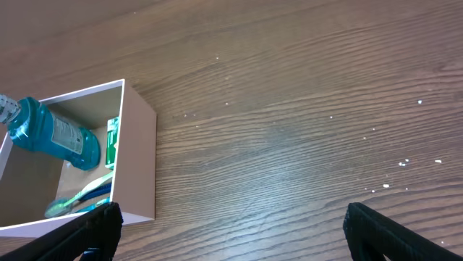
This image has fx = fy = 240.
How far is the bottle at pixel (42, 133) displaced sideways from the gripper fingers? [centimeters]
My estimate is 25.3 cm left.
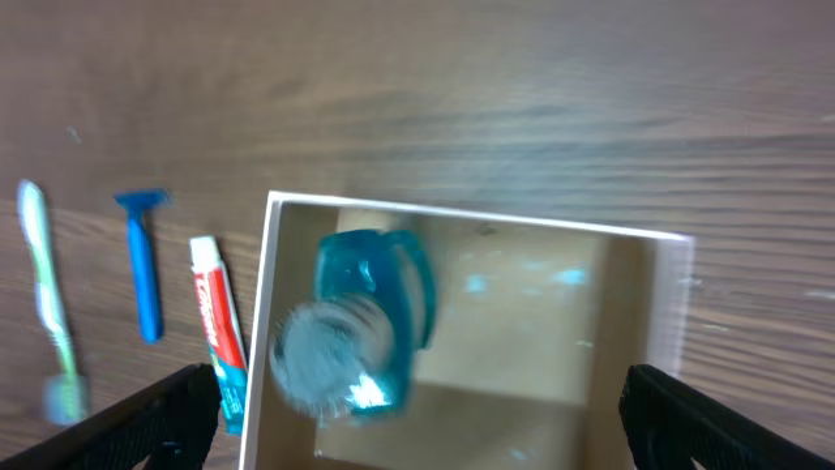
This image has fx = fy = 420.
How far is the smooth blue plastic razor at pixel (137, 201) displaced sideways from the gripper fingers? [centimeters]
My estimate is 20.8 cm left.
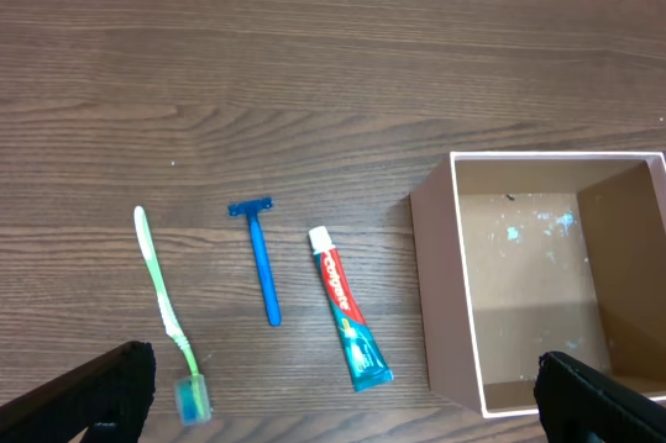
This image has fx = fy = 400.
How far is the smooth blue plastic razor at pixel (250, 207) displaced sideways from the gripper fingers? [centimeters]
My estimate is 8.4 cm left.
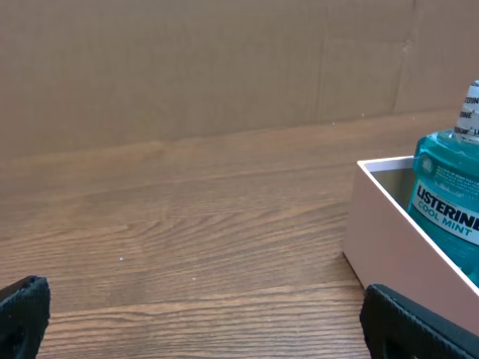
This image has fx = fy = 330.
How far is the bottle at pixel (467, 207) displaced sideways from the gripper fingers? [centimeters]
My estimate is 17.9 cm right.
